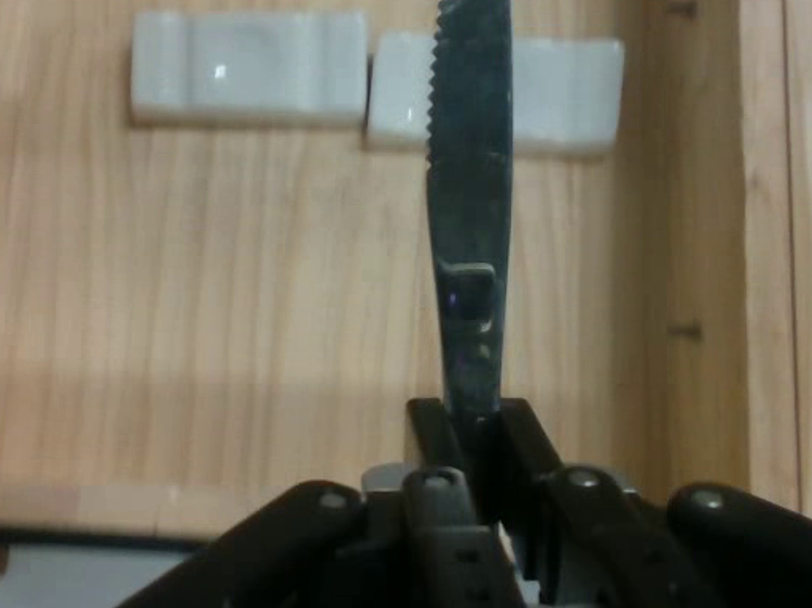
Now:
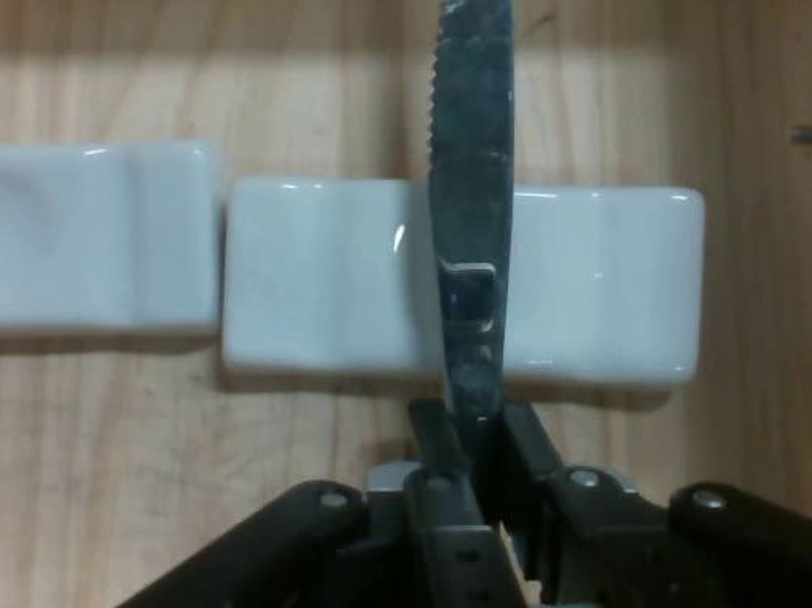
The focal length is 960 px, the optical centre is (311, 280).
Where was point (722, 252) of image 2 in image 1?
[639, 84]
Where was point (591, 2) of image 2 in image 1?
out of view
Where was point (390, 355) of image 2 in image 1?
hidden
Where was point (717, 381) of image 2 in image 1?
[631, 151]
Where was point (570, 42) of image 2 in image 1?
out of view
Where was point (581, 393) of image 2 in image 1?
[558, 156]
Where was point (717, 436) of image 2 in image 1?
[629, 179]
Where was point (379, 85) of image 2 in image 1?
out of view
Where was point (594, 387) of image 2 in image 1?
[565, 153]
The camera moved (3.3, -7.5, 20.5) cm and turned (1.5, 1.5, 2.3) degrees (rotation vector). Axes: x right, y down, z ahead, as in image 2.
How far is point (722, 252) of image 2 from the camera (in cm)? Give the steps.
Match in image 1: (639, 84)
Lens distortion: small
Corrected for the turn = (639, 84) rotated by (-1.5, -1.5, -2.3) degrees = (602, 99)
Parallax in y = 99 - 252 = -153 px
Pixels from centre = 99 - 280 = -181 px
Depth = (focal length * move down - pixels from centre * move ahead) / parallax = (960 * (-7.5) - (-181) * 20.5) / (-153) = (-7200 - (-3710.5)) / (-153) = -3489.5 / (-153) = 22.8 cm
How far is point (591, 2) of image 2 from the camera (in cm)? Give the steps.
Match in image 1: out of view, so can't triangulate
Depth ≈ 24.9 cm
